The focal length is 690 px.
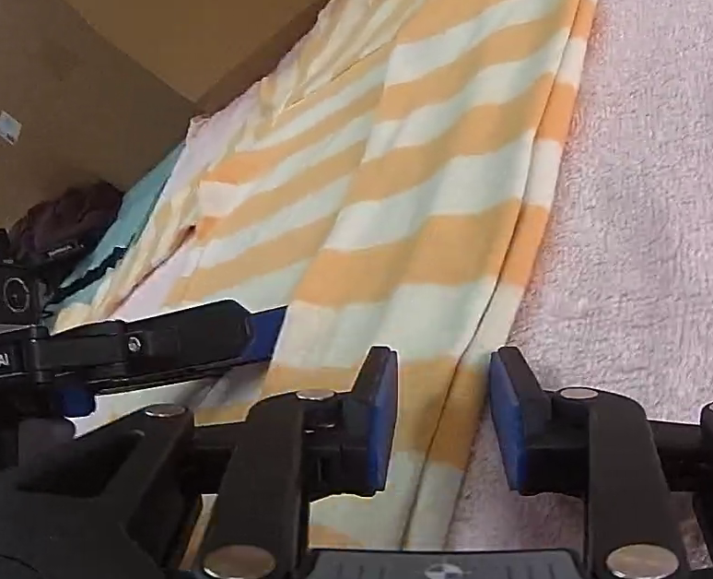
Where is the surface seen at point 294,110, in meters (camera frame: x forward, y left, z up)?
(0.465, 0.045, 0.123)

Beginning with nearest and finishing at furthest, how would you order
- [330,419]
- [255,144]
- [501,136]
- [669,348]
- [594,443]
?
[594,443] < [330,419] < [669,348] < [501,136] < [255,144]

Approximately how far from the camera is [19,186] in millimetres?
1083

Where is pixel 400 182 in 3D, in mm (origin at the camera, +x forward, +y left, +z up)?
(272, -17, 43)

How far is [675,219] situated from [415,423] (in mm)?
85

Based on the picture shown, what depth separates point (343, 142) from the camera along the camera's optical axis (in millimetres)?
353

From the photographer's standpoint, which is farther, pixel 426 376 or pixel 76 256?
pixel 76 256

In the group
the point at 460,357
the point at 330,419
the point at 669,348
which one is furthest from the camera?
the point at 460,357

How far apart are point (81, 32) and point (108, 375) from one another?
62.0cm

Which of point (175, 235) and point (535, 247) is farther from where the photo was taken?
point (175, 235)

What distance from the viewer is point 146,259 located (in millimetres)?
567

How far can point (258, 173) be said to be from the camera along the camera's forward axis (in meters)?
0.444

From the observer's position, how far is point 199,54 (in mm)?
629

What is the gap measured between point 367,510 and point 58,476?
108 mm

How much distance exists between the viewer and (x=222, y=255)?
403mm

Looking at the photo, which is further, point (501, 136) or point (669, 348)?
point (501, 136)

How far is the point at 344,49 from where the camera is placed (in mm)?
459

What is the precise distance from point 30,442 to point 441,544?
0.570 ft

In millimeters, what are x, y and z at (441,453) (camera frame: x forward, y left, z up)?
(167, -20, -41)

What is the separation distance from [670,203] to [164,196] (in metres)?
0.593

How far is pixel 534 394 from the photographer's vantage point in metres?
0.113

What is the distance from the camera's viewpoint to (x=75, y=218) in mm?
939

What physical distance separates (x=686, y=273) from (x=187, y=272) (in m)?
0.349
